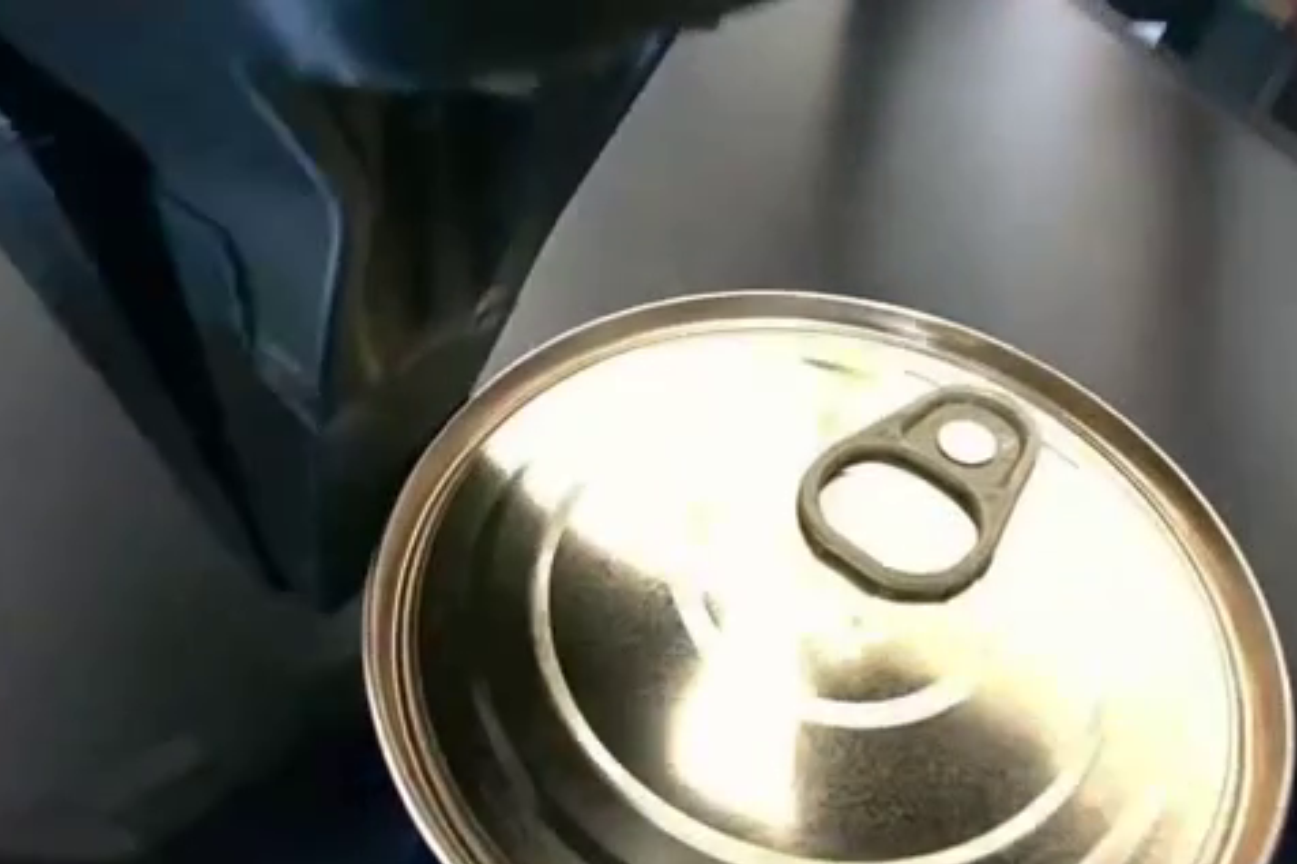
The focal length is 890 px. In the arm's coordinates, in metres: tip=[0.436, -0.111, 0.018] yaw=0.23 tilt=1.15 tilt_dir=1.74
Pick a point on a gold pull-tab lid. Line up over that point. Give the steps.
Gold pull-tab lid: pixel (829, 641)
Spot straight below the gripper: (797, 652)
Error right in the image ≈ -0.001 m
Error up in the image ≈ -0.014 m
Image right, in the arm's axes = (cos(yaw), sin(yaw)) = (cos(0.23), sin(0.23)) = (0.974, 0.228)
Image up, in the arm's axes = (-sin(yaw), cos(yaw)) = (-0.228, 0.974)
Move = error right × image right + error up × image up = -0.001 × (0.974, 0.228) + (-0.014) × (-0.228, 0.974) = (0.002, -0.014) m
New position = tip + move = (0.436, -0.111) + (0.002, -0.014) = (0.438, -0.125) m
Length of the move = √(0.002² + (-0.014)²) = 0.014 m
Lined up already (within 0.02 m)? 0.014 < 0.02, so yes
